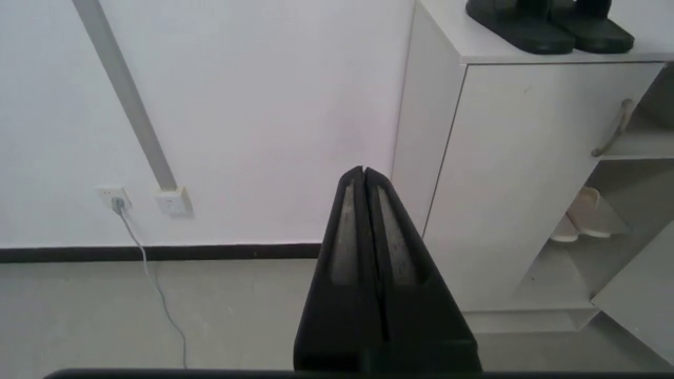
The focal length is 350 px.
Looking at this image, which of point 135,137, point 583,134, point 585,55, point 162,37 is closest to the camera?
point 585,55

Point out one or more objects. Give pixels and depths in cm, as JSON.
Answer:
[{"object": "cabinet", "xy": [506, 190], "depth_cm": 60.7}, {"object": "white slippers", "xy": [583, 216], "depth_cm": 83.6}]

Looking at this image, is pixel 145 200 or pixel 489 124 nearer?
pixel 489 124

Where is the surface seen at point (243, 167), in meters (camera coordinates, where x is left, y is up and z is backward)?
(0.243, 0.072, -0.922)

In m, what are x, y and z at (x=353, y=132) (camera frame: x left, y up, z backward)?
(-0.048, 0.157, -0.861)

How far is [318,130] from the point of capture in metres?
0.852

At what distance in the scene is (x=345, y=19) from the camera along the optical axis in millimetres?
691

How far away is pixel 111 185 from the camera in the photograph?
937 mm

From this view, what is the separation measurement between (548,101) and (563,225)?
1.499 feet

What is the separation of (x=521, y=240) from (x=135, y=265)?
1.151 meters

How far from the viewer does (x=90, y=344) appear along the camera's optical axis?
0.979 meters

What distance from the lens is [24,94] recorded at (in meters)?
0.753

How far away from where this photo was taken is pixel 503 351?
101.2 centimetres

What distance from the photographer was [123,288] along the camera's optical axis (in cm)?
108.9

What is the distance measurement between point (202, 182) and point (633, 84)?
0.927m

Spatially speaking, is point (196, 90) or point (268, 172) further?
point (268, 172)

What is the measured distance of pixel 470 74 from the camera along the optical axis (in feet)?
1.468

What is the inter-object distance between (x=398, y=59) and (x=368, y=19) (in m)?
0.106
